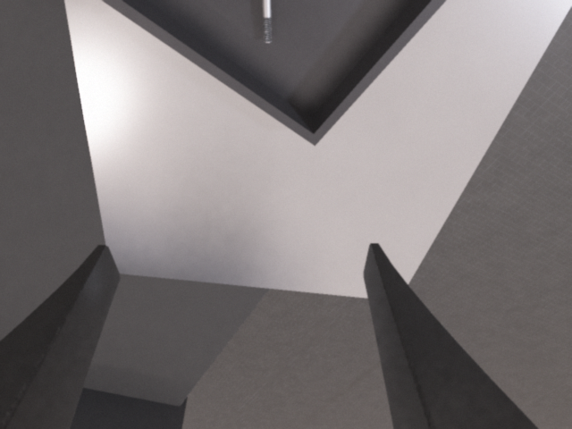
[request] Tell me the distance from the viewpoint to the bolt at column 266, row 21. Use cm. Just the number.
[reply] 26.8
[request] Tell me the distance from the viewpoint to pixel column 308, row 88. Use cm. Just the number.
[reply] 30.7
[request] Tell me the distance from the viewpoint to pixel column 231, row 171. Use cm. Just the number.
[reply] 36.0
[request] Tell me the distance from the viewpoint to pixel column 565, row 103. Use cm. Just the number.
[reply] 122.1
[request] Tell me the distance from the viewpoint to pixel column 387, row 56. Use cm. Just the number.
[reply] 26.4
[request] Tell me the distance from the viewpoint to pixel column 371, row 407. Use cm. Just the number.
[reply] 261.3
